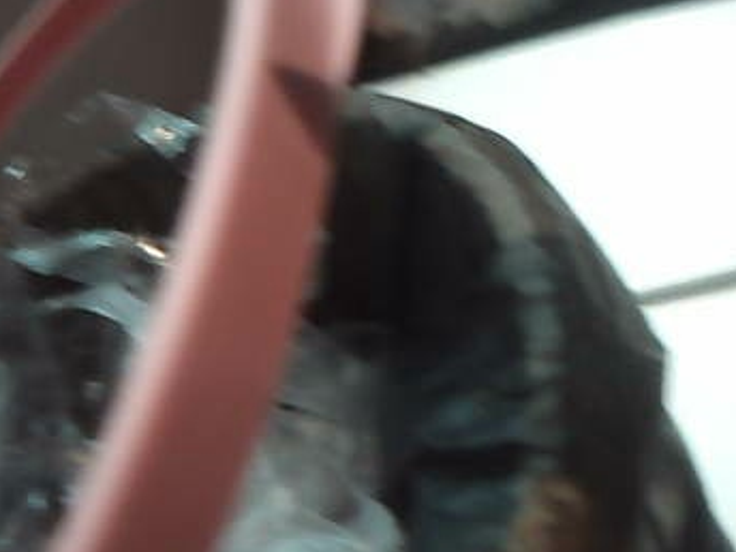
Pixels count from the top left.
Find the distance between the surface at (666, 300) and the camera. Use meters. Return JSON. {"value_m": 0.483}
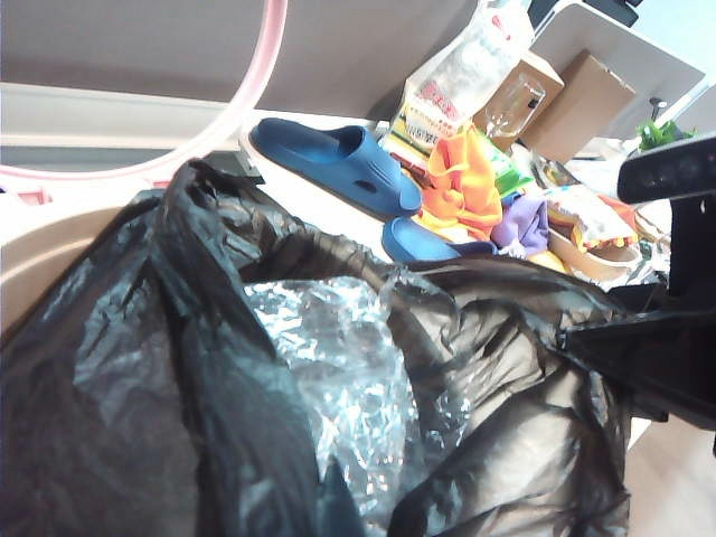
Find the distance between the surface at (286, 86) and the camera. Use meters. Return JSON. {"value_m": 0.775}
